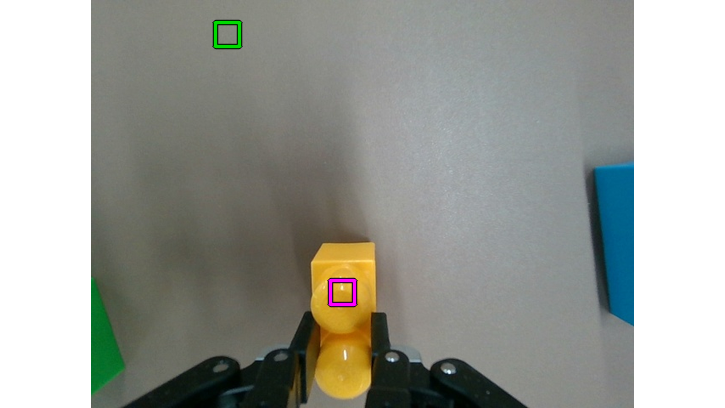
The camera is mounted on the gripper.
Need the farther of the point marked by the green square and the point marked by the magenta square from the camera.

the point marked by the green square

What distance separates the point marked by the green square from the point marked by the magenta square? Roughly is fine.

about 16 cm

